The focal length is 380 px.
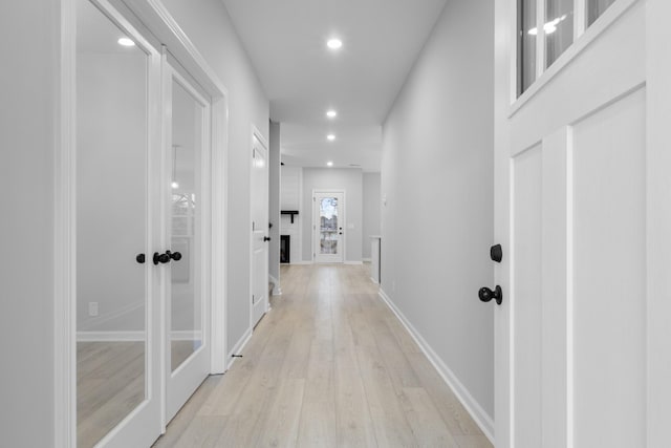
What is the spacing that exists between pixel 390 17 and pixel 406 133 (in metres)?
1.38

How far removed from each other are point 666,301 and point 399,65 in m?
3.70

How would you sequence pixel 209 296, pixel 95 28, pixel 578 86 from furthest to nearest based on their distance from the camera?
pixel 209 296 > pixel 95 28 > pixel 578 86

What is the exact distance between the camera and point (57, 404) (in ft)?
3.59

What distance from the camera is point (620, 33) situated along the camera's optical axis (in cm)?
60

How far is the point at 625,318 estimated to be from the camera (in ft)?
1.99

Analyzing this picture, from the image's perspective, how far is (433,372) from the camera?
8.86 feet

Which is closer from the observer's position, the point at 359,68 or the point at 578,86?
the point at 578,86

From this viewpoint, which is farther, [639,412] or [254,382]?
[254,382]

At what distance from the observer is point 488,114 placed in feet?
6.43

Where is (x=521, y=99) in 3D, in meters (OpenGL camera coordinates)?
(0.49, 0.33, -0.99)

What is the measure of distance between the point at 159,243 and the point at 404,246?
2.76 meters

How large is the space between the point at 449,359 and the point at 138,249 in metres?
2.01

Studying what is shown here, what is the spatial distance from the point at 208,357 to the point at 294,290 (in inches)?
142

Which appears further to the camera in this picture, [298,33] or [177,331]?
[298,33]

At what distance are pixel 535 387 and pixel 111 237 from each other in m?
1.54

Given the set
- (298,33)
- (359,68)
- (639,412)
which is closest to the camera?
(639,412)

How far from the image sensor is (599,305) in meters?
0.68

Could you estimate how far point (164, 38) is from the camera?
1857mm

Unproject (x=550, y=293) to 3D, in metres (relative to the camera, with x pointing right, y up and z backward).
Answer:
(0.47, -0.15, -0.83)

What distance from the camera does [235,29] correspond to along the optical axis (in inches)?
122

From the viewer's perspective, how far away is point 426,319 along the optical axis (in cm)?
317

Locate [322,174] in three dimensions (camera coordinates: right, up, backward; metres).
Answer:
(-0.37, 1.41, -10.87)
